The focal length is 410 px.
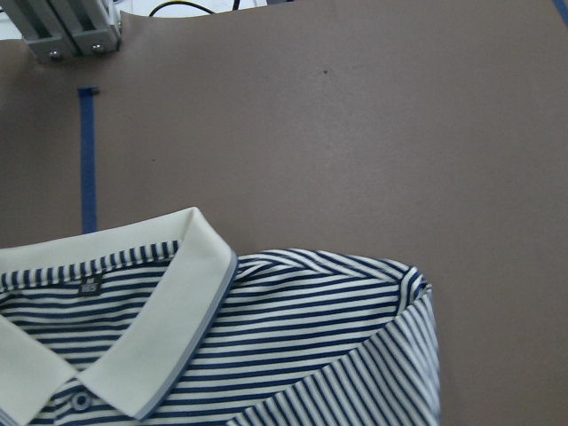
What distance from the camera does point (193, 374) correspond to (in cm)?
24.1

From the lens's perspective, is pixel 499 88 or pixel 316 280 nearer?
pixel 316 280

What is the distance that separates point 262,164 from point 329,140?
5.4 cm

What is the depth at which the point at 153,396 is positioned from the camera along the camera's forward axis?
0.769 feet

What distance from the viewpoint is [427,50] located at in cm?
33.5

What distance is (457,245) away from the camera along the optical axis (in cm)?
27.6

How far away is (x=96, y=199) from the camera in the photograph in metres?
0.288

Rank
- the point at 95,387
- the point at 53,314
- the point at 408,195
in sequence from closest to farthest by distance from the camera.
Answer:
the point at 95,387 < the point at 53,314 < the point at 408,195

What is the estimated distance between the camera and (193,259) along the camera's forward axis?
253 millimetres

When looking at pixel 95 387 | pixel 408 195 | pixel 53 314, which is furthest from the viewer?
pixel 408 195

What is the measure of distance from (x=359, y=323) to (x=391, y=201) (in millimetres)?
89

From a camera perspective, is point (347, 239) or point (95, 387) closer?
point (95, 387)

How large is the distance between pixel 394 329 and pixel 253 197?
127 mm

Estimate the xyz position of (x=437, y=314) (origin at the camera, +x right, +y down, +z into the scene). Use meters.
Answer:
(0.097, 0.065, 0.260)

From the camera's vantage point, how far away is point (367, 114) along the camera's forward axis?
31.3 centimetres

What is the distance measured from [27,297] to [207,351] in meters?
0.118

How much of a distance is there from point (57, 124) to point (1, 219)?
8.0 cm

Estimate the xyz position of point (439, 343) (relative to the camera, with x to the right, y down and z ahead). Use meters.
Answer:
(0.096, 0.082, 0.255)

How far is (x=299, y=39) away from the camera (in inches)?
13.33

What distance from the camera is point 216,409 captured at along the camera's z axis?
235 millimetres

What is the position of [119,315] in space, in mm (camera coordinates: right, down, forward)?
(-103, 65, 255)

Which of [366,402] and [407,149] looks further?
[407,149]
